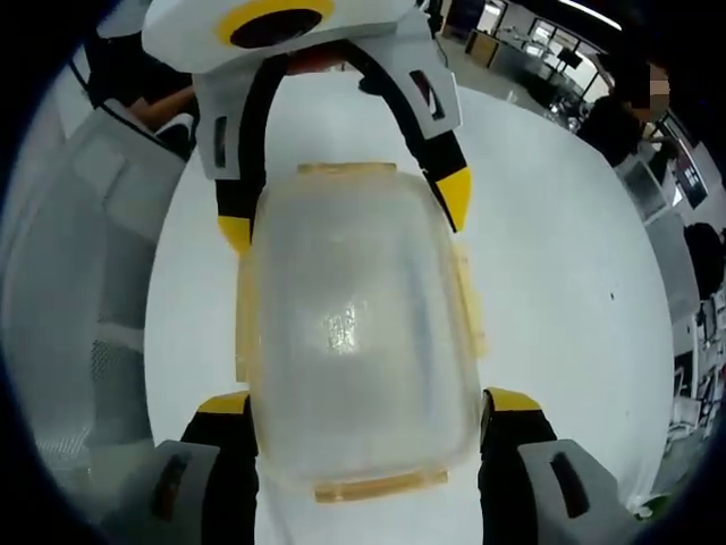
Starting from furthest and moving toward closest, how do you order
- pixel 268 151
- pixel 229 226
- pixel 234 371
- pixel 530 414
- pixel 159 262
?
pixel 268 151, pixel 159 262, pixel 234 371, pixel 229 226, pixel 530 414

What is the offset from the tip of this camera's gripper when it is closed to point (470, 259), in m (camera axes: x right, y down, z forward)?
(0.084, -0.074, 0.077)

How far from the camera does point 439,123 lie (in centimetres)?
8.9

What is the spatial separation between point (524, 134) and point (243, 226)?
1.656 feet

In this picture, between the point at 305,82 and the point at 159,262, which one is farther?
the point at 305,82

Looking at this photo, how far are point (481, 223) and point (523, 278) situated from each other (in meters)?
0.072

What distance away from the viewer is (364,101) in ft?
0.951

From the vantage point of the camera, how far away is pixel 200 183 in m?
0.210

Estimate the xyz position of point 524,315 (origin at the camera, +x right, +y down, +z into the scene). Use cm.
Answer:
(15.2, 3.3, 19.1)

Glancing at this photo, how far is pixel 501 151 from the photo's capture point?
28.5cm

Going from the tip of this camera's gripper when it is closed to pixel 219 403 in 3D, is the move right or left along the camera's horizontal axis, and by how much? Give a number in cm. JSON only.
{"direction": "left", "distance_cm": 7.9}

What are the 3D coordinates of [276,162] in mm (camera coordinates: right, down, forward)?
(-97, -127, 226)

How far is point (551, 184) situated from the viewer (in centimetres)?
28.0

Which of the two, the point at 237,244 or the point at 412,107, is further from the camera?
the point at 237,244

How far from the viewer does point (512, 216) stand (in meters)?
0.234

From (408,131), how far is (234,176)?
0.087 m

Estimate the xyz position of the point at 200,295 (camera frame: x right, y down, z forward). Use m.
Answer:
(-0.140, 0.013, 0.169)

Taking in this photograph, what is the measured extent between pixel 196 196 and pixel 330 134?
6.75 inches

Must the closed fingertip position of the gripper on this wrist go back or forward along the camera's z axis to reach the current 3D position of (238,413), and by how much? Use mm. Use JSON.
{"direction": "back", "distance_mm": 46}

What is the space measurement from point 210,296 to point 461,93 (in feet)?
1.784

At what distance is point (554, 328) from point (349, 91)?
0.435 metres

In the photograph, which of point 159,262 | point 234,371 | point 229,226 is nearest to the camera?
point 229,226

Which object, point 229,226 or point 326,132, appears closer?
point 229,226

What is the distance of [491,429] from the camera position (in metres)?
0.074

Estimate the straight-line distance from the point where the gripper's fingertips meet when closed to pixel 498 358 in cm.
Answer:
11.3

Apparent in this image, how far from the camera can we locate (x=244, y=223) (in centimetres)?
12.1

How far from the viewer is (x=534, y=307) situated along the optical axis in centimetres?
19.6
